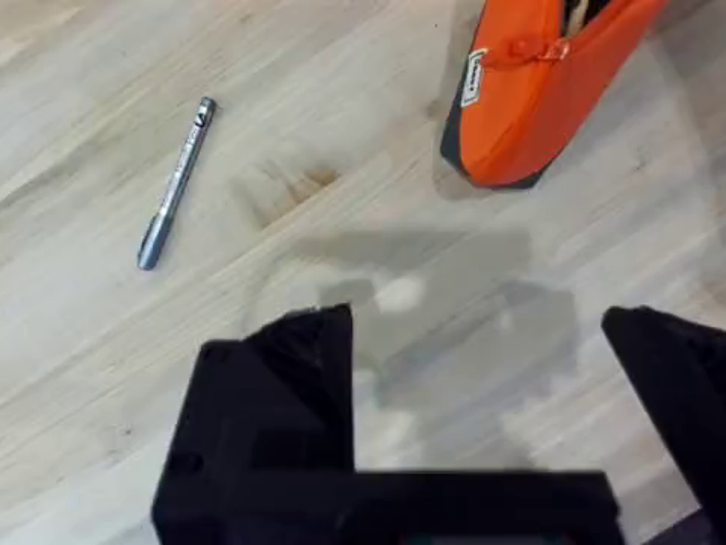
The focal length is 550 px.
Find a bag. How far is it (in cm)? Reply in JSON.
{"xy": [551, 47], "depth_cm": 32.6}
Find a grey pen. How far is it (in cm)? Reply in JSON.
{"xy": [158, 229], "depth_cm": 43.0}
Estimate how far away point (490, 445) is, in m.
0.421
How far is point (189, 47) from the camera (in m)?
0.436
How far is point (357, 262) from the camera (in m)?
0.428
